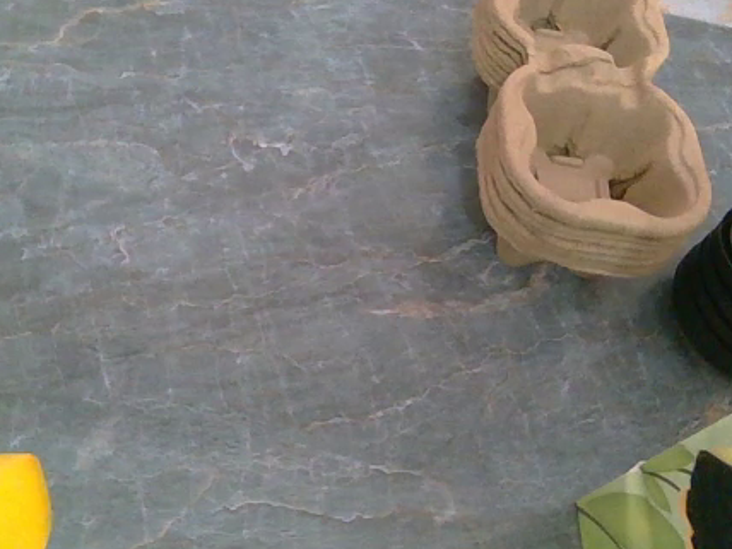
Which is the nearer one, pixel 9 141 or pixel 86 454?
pixel 86 454

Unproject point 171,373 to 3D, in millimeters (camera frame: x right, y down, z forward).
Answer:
(-90, 46, 312)

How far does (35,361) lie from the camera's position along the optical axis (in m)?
0.303

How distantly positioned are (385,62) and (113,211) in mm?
206

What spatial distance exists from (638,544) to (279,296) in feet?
0.629

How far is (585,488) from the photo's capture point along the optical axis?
0.322 metres

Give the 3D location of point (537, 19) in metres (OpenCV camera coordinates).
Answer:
(0.111, -0.165, 0.427)

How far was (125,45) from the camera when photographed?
16.22 inches

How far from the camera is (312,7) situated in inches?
18.21

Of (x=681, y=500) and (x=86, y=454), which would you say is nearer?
(x=681, y=500)

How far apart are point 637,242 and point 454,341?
3.97 inches

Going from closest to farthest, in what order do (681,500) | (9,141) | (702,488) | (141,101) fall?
(702,488) → (681,500) → (9,141) → (141,101)

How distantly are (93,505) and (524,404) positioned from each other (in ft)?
0.662

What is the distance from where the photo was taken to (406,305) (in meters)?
0.354

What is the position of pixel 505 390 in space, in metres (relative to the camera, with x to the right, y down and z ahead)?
(0.069, 0.058, 0.339)

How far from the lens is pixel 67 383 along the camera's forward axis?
301mm

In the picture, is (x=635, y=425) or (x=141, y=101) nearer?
(x=635, y=425)

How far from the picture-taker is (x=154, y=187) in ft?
1.189

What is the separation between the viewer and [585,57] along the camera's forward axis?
13.95 inches

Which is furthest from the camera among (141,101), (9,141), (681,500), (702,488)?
(141,101)

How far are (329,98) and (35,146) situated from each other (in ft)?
0.571

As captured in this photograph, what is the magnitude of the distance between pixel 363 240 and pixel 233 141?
0.322 ft

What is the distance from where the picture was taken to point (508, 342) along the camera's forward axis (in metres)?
0.354
